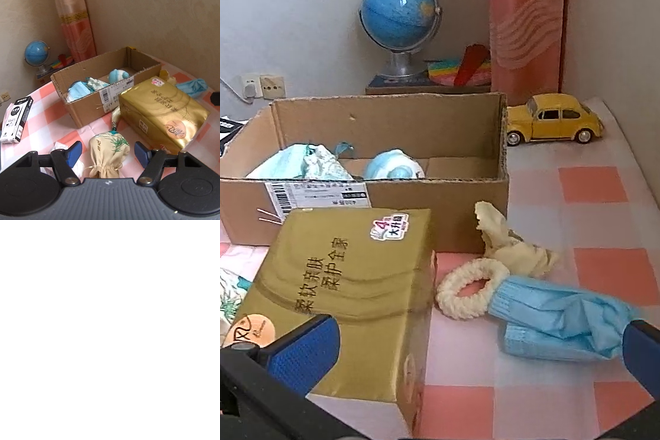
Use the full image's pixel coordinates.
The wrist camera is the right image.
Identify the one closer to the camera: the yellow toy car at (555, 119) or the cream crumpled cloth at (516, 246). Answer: the cream crumpled cloth
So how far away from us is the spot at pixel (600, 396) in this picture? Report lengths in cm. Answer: 21.5 cm
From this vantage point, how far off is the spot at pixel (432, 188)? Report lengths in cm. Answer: 28.1 cm
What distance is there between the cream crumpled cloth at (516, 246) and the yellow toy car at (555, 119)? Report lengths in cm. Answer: 20.2 cm
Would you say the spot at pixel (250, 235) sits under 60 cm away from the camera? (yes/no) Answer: yes
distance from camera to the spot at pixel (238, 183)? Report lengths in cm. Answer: 29.6 cm
